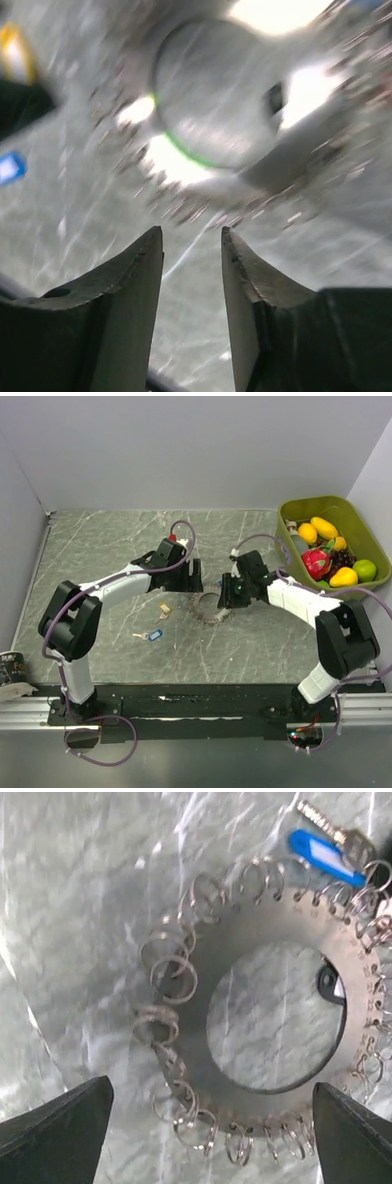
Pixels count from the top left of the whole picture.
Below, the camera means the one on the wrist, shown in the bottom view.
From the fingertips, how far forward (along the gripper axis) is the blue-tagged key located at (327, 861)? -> 0.133 meters
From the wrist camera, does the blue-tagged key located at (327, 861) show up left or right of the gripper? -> right
